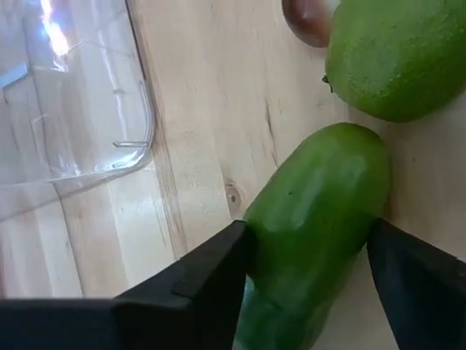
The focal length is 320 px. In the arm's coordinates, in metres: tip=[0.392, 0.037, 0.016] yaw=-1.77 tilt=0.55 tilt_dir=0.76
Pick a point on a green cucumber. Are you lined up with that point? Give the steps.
Green cucumber: at (317, 214)
Going straight down, the gripper lands at: (309, 232)
Gap right in the picture ~ 0.007 m
Gap up in the picture ~ 0.009 m
Picture right, in the arm's axes = (cos(yaw), sin(yaw)) = (cos(-1.77), sin(-1.77)) = (-0.198, -0.980)
Picture up, in the arm's axes = (-sin(yaw), cos(yaw)) = (0.980, -0.198)
Move = gap right * picture right + gap up * picture up = 0.007 * (-0.198, -0.980) + 0.009 * (0.980, -0.198) = (0.007, -0.009) m
Goal = tip + move = (0.392, 0.037) + (0.007, -0.009) = (0.399, 0.028) m
Distance to move = sqrt(0.007**2 + (-0.009)**2) = 0.011 m
Lined up (within 0.02 m)? 0.011 < 0.02, so yes
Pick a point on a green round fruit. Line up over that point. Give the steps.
Green round fruit: at (418, 49)
Going straight down, the gripper lands at: (309, 232)
Gap right in the picture ~ 0.035 m
Gap up in the picture ~ 0.052 m
Picture right, in the arm's axes = (cos(yaw), sin(yaw)) = (cos(-1.77), sin(-1.77)) = (-0.198, -0.980)
Picture up, in the arm's axes = (-sin(yaw), cos(yaw)) = (0.980, -0.198)
Move = gap right * picture right + gap up * picture up = 0.035 * (-0.198, -0.980) + 0.052 * (0.980, -0.198) = (0.044, -0.045) m
Goal = tip + move = (0.392, 0.037) + (0.044, -0.045) = (0.436, -0.008) m
Distance to move = sqrt(0.044**2 + (-0.045)**2) = 0.063 m
Lined up to begin with (within 0.02 m)? 0.063 >= 0.02, so no
